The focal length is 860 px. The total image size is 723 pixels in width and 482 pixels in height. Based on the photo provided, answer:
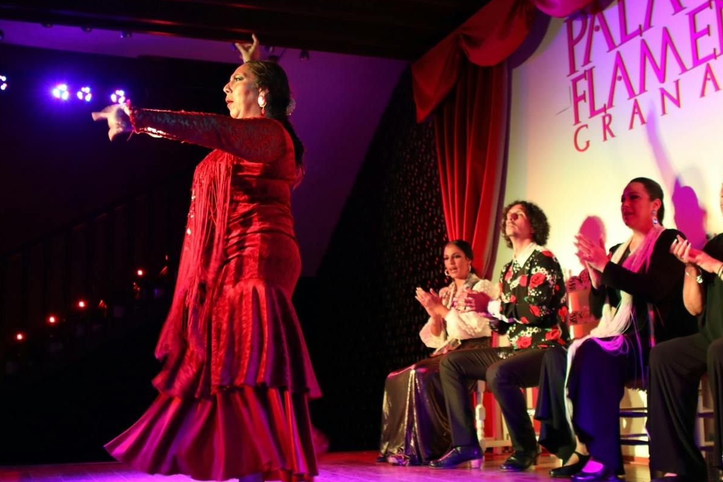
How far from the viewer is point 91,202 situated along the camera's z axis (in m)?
9.13

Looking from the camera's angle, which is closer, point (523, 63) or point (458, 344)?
point (458, 344)

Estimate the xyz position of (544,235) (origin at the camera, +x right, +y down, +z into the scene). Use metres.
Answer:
(0.97, -0.03, 4.51)

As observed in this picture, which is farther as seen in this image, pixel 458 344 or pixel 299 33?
pixel 299 33

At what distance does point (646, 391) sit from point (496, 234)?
8.26 feet

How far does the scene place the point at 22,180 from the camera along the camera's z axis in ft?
29.2

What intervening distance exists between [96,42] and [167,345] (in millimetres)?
5215

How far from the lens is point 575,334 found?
4.38 m

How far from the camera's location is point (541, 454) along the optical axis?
198 inches

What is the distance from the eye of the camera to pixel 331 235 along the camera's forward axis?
913 cm

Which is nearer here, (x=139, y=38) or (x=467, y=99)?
(x=467, y=99)

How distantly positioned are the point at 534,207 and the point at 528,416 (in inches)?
43.0

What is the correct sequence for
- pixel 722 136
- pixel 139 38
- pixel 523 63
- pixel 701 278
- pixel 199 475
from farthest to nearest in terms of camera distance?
pixel 139 38
pixel 523 63
pixel 722 136
pixel 701 278
pixel 199 475

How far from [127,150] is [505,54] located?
5161 mm

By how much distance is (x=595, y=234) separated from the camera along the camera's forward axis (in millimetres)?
4816

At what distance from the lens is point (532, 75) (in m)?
5.60

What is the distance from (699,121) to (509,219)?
1063mm

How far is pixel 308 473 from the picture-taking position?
2662 mm

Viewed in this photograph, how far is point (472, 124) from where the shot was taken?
5940 millimetres

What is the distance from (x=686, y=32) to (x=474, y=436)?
231 centimetres

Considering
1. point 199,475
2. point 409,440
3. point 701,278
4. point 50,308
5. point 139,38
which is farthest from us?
point 50,308

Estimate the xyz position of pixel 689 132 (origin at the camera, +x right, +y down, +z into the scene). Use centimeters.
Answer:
(163, -54, 420)

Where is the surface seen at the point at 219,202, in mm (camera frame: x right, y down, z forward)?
(-446, -122, 2750)
